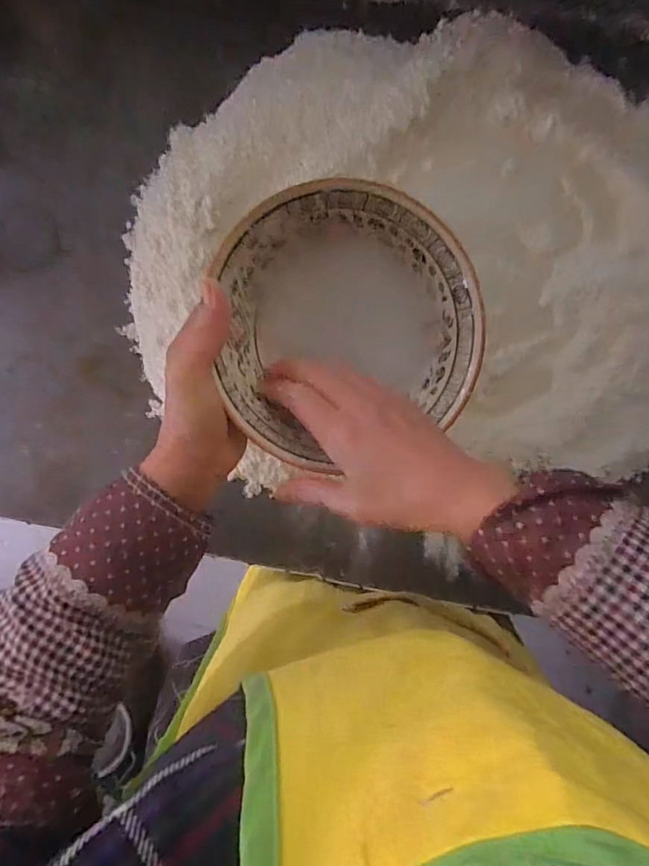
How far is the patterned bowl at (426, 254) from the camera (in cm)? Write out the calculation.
Edges: (331, 177), (331, 473)
Physical size ≈ 22.1 cm
Size in pixels = 473 - 177 = 296 px
Focal length ≈ 490 px
Depth = focal length * physical size / size in pixels = 490 * 22.1 / 296 = 36.6 cm
